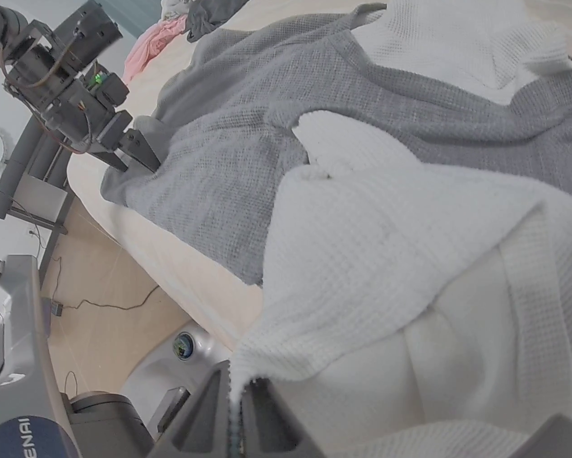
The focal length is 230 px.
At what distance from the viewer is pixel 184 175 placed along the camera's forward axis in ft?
0.663

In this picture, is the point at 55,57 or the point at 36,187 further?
the point at 36,187

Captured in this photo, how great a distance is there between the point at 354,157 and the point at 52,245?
2.677 m

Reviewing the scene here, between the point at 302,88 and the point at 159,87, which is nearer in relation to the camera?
the point at 302,88

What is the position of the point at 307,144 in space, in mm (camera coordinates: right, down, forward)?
(14, -49, 136)

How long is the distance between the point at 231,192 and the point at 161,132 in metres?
0.181

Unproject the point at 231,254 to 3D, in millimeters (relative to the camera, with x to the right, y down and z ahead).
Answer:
(-36, 17, 154)

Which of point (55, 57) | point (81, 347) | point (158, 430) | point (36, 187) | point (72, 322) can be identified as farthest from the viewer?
point (36, 187)

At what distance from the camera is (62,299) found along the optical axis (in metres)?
1.165

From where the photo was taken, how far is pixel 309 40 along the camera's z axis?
0.722ft

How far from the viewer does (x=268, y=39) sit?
0.800ft

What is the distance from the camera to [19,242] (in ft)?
4.119

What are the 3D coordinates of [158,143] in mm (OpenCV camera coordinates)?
(-158, -113, 260)

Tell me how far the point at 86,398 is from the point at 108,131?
1.030 ft

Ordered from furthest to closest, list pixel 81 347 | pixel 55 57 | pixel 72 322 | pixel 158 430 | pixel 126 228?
pixel 72 322
pixel 81 347
pixel 158 430
pixel 126 228
pixel 55 57

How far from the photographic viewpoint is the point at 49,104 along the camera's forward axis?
0.466 ft

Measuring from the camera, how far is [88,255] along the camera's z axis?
46.73 inches

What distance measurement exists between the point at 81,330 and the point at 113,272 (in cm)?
45.5

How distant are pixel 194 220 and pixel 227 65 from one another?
0.232 metres

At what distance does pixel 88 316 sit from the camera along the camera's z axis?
96.3 cm

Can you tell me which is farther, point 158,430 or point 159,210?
point 158,430

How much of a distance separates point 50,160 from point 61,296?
117.8 centimetres

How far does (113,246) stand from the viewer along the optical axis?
1083mm
